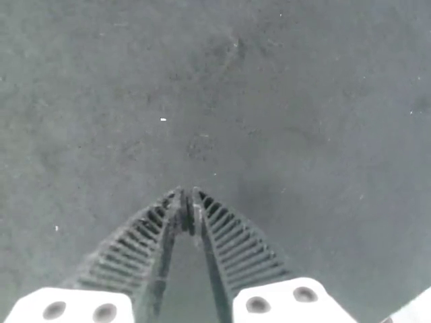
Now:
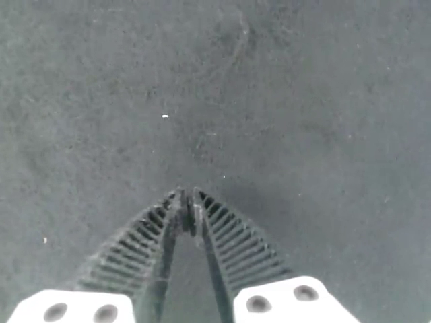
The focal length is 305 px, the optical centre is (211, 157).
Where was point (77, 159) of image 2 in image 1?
[85, 157]
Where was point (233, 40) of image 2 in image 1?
[224, 51]
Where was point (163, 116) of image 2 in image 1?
[161, 119]
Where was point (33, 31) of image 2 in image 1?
[47, 43]
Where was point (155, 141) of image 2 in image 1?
[154, 141]
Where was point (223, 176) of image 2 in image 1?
[215, 174]
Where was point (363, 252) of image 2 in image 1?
[343, 244]
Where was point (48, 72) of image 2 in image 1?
[61, 79]
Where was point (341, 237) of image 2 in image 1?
[323, 230]
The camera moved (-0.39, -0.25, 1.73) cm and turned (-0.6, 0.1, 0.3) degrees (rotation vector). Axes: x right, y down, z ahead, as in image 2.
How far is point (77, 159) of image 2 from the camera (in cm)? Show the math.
Match in image 1: (85, 157)
Lens distortion: small
With the camera's turn undone = (85, 157) rotated by (0.6, -0.1, -0.3) degrees = (84, 154)
Shift in x = 84 - 77 = 7 px, too small to triangulate
Depth by eye ≈ 13.6 cm
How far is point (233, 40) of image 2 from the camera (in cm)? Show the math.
Match in image 1: (224, 51)
Lens distortion: small
With the camera's turn undone = (224, 51) rotated by (0.6, -0.1, -0.3) degrees = (223, 47)
Shift in x = 223 - 233 = -10 px
Pixels from centre = 223 - 211 = 12 px
Depth = (focal length * move right - pixels from centre * move ahead) / shift = (305 * (-0.39) - 12 * 1.73) / (-10) = (-118.95 - 20.76) / (-10) = -139.71 / (-10) = 14.0 cm
